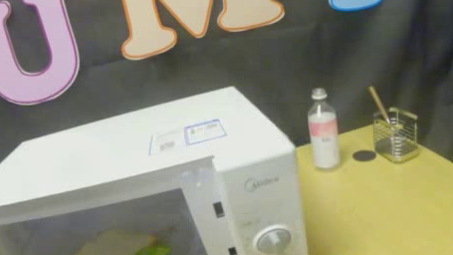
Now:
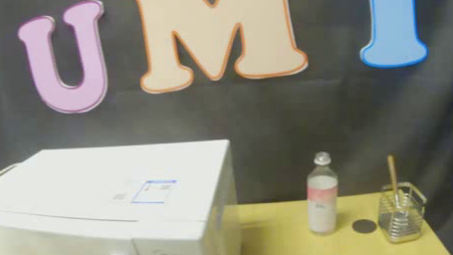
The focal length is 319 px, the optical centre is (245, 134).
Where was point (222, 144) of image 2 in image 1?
[231, 90]
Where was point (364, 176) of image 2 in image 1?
[347, 111]
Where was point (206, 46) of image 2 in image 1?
[188, 5]
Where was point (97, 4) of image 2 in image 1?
out of view
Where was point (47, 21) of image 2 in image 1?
[2, 6]
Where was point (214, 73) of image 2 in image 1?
[198, 30]
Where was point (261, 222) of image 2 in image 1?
hidden
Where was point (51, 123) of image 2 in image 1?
[14, 119]
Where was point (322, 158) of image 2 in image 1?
[318, 93]
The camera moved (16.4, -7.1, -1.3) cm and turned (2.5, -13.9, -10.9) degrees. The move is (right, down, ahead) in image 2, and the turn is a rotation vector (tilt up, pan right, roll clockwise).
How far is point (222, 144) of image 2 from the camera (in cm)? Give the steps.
Match in image 1: (231, 90)
Lens distortion: too large to triangulate
Estimated depth ≈ 55.0 cm
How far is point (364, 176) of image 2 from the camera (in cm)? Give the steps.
Match in image 1: (347, 111)
Lens distortion: too large to triangulate
Estimated depth ≈ 72.1 cm
